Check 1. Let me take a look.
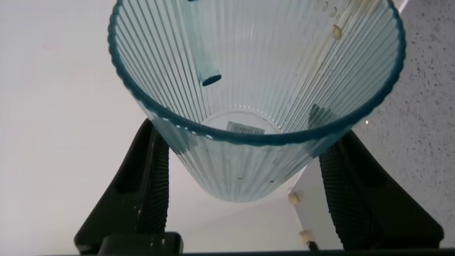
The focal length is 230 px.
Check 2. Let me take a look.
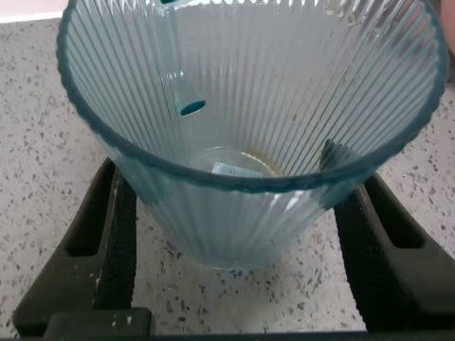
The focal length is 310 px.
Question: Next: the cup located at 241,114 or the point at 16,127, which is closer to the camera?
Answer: The cup located at 241,114.

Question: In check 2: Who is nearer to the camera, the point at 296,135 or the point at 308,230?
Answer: The point at 296,135.

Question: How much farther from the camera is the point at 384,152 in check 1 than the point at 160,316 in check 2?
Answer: 8.6 inches.

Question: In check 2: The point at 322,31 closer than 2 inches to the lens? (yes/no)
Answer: No.

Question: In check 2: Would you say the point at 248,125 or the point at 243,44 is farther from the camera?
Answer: The point at 248,125.

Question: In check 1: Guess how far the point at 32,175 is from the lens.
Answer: 20.8 inches.

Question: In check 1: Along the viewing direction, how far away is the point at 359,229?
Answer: 3.1 inches.

